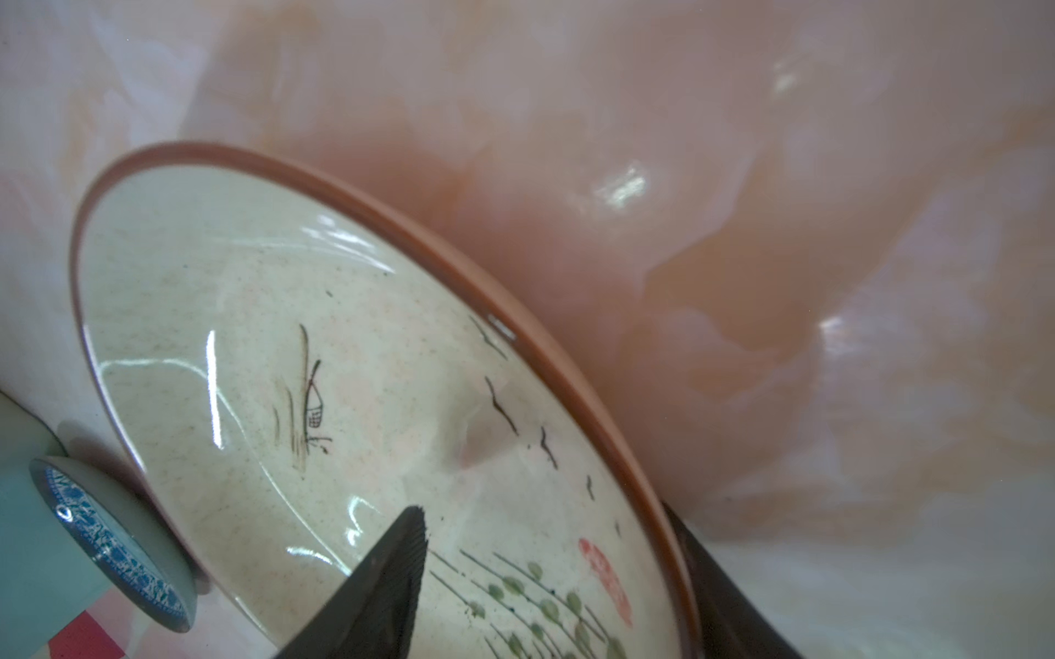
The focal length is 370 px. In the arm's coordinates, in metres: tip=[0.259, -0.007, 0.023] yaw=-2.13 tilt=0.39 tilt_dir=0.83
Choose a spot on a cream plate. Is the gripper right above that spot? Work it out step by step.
Cream plate: pixel (316, 394)
Going straight down, the gripper lands at: (535, 509)
Gap right in the picture: about -0.073 m
Gap up in the picture: about 0.017 m
Picture right, in the arm's axes = (cos(yaw), sin(yaw)) = (cos(-2.13), sin(-2.13)) = (-0.531, -0.848)
Picture up, in the arm's axes = (-sin(yaw), cos(yaw)) = (0.848, -0.531)
Move = gap right * picture right + gap up * picture up = -0.073 * (-0.531, -0.848) + 0.017 * (0.848, -0.531) = (0.053, 0.053) m
Goal = tip + move = (0.259, -0.007) + (0.053, 0.053) = (0.312, 0.046) m
Length of the move = sqrt(0.053^2 + 0.053^2) = 0.075 m
Lined up (within 0.02 m)? 0.075 >= 0.02, so no
